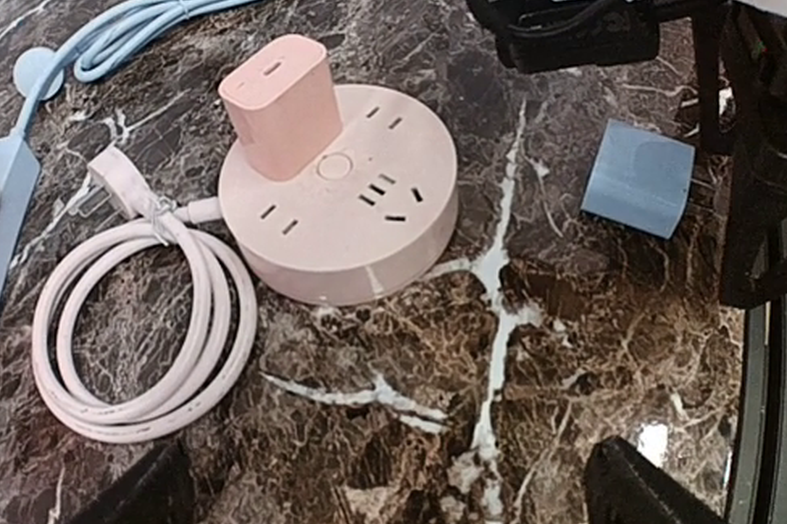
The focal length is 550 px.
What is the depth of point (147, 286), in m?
0.23
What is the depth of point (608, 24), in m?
0.15
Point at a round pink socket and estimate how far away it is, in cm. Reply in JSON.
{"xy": [365, 213], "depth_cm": 21.0}
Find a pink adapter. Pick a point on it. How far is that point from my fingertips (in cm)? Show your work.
Where the fingertips would meet: at (396, 476), depth ~ 9.2 cm
Pink adapter: at (281, 105), depth ~ 19.8 cm
Ahead = object depth - fingertip depth = 19.8 - 9.2 = 10.6 cm
Right of the fingertips ~ -4.0 cm
Down from the fingertips ~ -8.2 cm
Total distance = sqrt(ahead**2 + right**2 + down**2) = sqrt(10.6**2 + (-4.0)**2 + (-8.2)**2) = 14.0 cm
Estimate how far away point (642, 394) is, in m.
0.18
